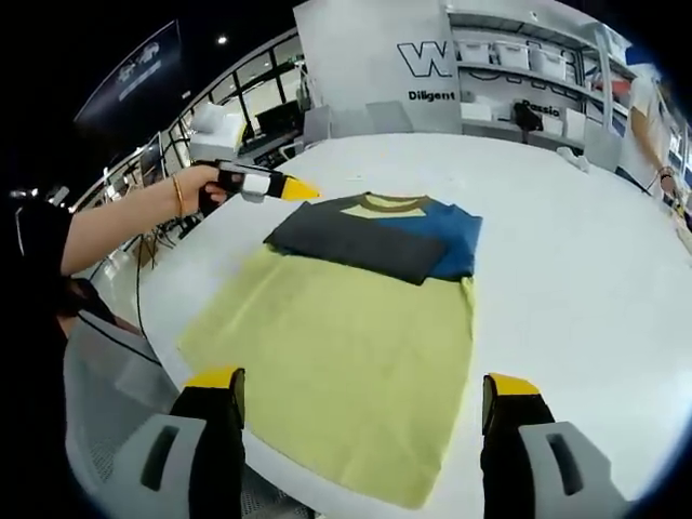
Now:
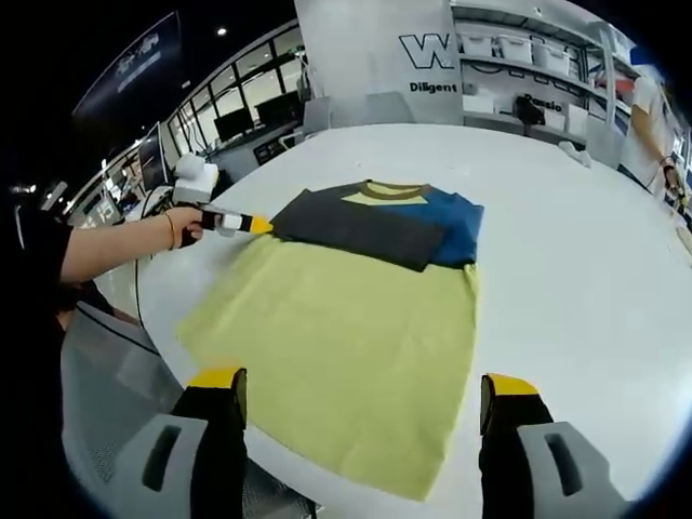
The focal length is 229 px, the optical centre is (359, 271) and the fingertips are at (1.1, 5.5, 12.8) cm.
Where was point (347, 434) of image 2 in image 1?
[346, 443]
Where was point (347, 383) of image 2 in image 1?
[346, 394]
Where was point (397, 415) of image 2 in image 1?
[394, 426]
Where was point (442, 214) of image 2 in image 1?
[440, 227]
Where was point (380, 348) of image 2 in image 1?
[378, 361]
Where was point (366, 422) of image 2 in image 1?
[364, 432]
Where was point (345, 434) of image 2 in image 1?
[343, 444]
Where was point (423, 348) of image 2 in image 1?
[421, 360]
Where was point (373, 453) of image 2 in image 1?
[371, 463]
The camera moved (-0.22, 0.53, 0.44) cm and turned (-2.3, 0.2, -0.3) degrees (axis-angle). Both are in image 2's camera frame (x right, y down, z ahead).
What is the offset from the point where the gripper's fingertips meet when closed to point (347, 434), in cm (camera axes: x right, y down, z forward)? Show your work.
Same point in image 1: (346, 443)
Lens distortion: too large to triangulate
Estimated depth ~ 15.3 cm
Right of the camera ~ -0.9 cm
Down from the camera ~ 13.4 cm
Offset = (right, down, depth) - fingertips = (-0.9, 13.4, 15.3) - (1.1, 5.5, 12.8) = (-2.0, 7.9, 2.5) cm
Between the fingers? no
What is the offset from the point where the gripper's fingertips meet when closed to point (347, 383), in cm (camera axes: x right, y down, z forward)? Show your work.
Same point in image 1: (346, 394)
Lens distortion: small
With the camera's turn undone = (346, 394) rotated by (2.3, -0.2, 0.3) degrees = (345, 382)
Disparity in x = 345 - 347 = -2 px, too small to triangulate
Estimated depth ~ 18.6 cm
Right of the camera ~ -1.0 cm
Down from the camera ~ 9.9 cm
Offset = (right, down, depth) - fingertips = (-1.0, 9.9, 18.6) - (1.1, 5.5, 12.8) = (-2.1, 4.4, 5.8) cm
Between the fingers? no
